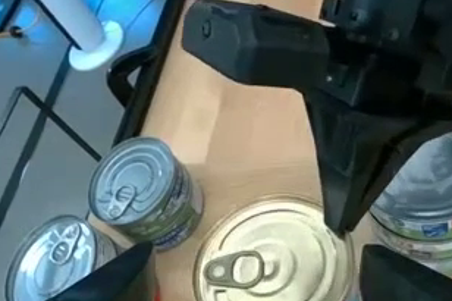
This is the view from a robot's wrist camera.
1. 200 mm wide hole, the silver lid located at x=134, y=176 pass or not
yes
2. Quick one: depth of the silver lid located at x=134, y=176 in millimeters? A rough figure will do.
around 410 mm
